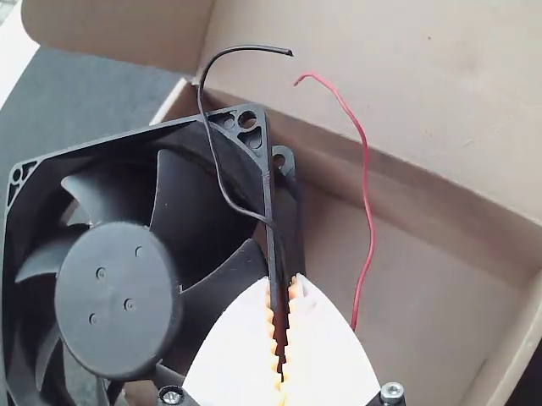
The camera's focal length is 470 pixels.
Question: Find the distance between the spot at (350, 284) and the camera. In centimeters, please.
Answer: around 24.1 cm

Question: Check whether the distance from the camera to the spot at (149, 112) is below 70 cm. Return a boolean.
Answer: true

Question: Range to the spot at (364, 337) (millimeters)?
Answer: around 228 mm

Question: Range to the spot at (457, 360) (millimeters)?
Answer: around 205 mm

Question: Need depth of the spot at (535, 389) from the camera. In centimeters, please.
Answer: around 18.3 cm

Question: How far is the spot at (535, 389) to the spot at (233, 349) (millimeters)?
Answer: around 166 mm

